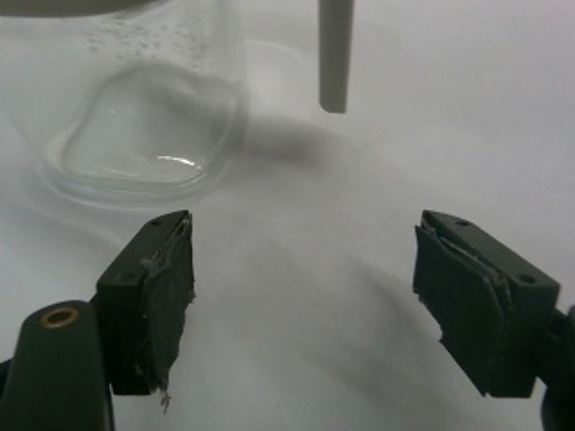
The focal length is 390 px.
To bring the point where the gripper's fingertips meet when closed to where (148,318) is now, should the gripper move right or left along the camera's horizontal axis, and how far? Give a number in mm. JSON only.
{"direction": "left", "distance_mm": 27}

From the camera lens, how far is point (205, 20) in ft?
0.637

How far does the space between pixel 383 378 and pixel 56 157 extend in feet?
0.459

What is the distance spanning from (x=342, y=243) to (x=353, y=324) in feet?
0.086

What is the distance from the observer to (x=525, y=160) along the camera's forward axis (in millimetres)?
145

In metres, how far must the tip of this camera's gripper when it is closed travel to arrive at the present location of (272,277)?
0.018

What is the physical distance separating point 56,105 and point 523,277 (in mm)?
179

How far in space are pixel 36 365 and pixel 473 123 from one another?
0.522 ft

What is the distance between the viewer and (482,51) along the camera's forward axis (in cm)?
17.8

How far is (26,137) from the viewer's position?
0.153 metres

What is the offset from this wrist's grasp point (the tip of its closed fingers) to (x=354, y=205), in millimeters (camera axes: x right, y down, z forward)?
(19, -10, 23)

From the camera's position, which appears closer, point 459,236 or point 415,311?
point 459,236

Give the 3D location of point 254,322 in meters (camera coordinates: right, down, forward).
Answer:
(-0.010, 0.031, 0.114)

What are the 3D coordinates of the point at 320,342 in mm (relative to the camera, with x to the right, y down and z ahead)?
(9, 36, 111)

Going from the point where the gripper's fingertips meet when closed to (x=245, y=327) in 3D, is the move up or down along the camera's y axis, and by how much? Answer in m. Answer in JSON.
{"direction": "down", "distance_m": 0.026}

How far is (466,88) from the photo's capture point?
16.5 cm

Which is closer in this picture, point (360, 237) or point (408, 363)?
point (408, 363)

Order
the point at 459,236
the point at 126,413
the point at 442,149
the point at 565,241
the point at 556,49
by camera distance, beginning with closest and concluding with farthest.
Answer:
the point at 459,236 < the point at 126,413 < the point at 565,241 < the point at 442,149 < the point at 556,49

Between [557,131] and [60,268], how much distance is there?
0.186 meters

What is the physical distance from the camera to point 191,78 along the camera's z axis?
6.72 inches

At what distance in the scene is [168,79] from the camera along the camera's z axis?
0.171 meters

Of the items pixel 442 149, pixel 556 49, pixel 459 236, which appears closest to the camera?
pixel 459 236

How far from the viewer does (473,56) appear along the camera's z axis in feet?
0.578

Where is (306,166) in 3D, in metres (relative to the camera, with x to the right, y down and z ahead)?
(0.007, -0.018, 0.144)

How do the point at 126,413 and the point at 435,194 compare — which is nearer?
the point at 126,413

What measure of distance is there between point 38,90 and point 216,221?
4.33 inches

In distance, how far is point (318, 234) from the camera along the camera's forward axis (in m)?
0.129
